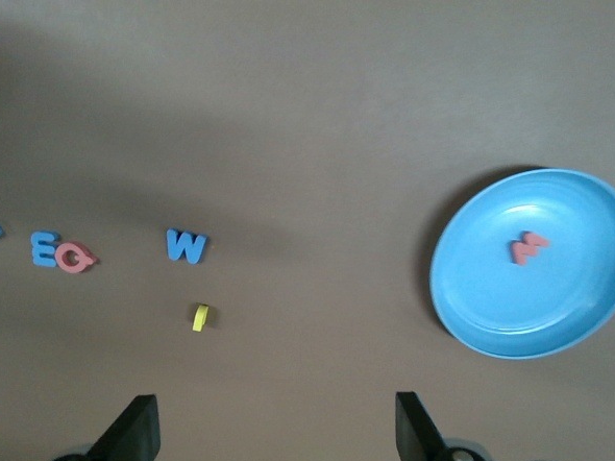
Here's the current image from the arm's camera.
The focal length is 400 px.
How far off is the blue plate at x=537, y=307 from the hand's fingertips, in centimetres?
approx. 36.1 cm
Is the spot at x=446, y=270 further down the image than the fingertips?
no
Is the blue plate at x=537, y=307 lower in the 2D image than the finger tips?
no
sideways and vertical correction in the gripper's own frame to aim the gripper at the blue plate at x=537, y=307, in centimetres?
right: 25.7 cm and down: 2.8 cm
